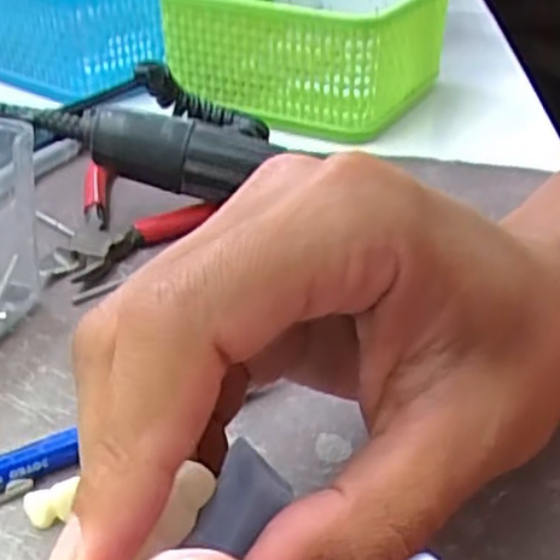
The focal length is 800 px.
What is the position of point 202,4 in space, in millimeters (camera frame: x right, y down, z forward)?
(-38, -137, 412)

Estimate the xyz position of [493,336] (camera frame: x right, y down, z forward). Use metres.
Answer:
(0.042, 0.011, 0.156)

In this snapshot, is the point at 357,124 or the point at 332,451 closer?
the point at 332,451

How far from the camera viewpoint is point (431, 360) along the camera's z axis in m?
0.152

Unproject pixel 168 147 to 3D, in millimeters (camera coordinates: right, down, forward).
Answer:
(-43, -50, 314)

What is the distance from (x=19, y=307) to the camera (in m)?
0.275

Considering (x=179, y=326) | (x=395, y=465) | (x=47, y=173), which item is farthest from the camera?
(x=47, y=173)

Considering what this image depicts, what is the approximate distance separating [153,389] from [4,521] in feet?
0.342

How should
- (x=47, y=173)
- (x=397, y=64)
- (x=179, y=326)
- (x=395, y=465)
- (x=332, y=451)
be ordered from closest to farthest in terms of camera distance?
(x=179, y=326), (x=395, y=465), (x=332, y=451), (x=47, y=173), (x=397, y=64)

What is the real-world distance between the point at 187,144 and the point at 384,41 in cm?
14.4

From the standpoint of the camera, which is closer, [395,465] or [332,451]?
[395,465]

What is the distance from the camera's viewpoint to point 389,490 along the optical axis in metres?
0.139

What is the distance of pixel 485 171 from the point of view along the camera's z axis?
0.390m

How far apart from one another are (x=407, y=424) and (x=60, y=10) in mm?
357

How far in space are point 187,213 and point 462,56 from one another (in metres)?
0.307

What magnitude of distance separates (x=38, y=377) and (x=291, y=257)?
0.144 metres

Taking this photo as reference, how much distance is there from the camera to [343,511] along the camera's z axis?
0.440ft

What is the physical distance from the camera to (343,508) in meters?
0.134

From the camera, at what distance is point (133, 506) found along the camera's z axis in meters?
0.119

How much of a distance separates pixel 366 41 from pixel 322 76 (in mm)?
31

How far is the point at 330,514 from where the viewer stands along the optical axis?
13.4 centimetres

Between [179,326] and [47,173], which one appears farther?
[47,173]

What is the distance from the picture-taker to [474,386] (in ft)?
0.501
